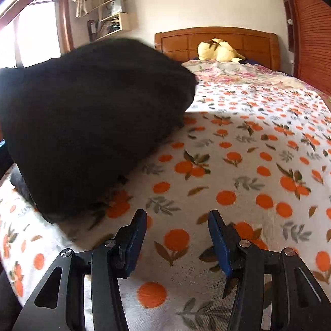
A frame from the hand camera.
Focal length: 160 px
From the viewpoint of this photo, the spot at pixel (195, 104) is 410 mm away.
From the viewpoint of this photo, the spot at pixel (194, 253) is 106 mm away.
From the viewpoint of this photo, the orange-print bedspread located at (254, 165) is 180 mm away.
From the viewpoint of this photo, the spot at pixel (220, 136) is 248 mm away.
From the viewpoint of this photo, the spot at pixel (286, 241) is 95 mm away.
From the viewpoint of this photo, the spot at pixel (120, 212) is 152 mm away.
